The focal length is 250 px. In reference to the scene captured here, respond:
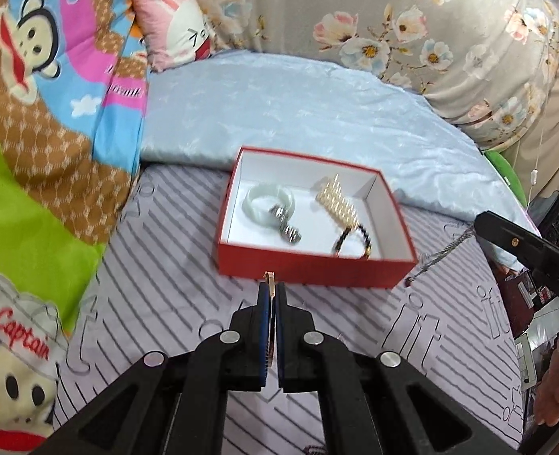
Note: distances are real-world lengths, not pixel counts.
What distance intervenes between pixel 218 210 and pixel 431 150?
2.029ft

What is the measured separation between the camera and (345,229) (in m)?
0.335

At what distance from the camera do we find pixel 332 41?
816mm

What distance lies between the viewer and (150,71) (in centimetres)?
59.8

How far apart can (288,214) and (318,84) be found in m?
0.636

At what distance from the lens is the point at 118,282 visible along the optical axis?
0.773 ft

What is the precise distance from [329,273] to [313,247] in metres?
0.068

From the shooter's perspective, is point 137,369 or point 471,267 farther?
point 471,267

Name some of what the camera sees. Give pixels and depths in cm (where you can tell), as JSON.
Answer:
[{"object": "red box", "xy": [314, 263], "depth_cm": 25.1}, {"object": "dark bead bracelet", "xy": [354, 239]}, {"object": "bed", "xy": [175, 245], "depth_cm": 28.8}, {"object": "silver chain", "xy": [438, 256]}, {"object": "monkey-print blanket", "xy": [23, 173]}, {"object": "pale green bangle", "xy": [268, 205]}]

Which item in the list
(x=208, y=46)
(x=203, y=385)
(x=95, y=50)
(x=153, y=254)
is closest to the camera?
(x=203, y=385)

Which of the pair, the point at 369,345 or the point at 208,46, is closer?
the point at 369,345

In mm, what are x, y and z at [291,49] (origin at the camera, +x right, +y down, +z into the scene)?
(57, -766, 868)

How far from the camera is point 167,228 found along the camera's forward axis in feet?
0.993

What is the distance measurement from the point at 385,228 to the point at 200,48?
89.0 centimetres

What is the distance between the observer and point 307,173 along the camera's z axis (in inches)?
15.12

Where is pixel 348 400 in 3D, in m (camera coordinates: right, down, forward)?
(0.018, 0.045, 0.051)

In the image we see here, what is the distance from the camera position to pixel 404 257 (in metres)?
0.285

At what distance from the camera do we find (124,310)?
0.217 metres
